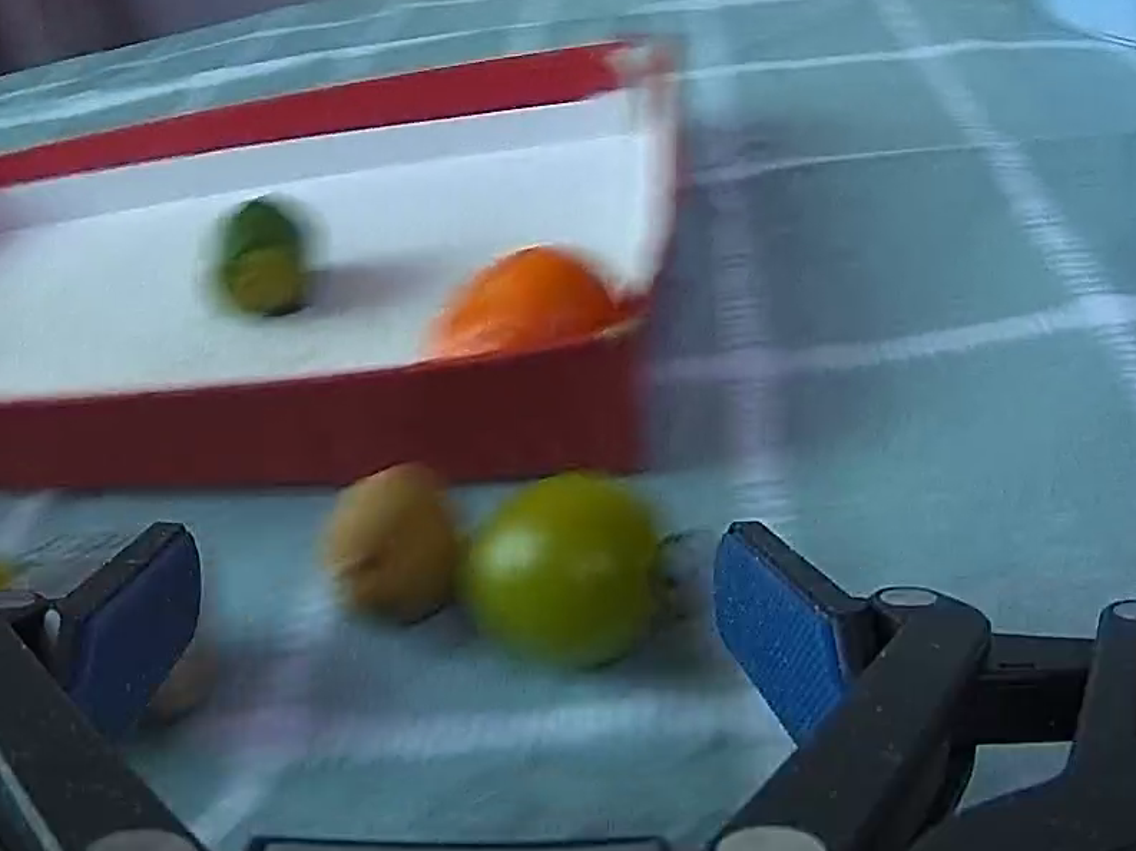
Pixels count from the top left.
i need to know: does the red-rimmed white tray at pixel (68, 343) go farther from the camera or closer to the camera when it's moved to the orange at pixel (537, 297)? Answer: Closer.
Compared with the orange at pixel (537, 297), is the red-rimmed white tray at pixel (68, 343) further right or left in the photo? Answer: Left.
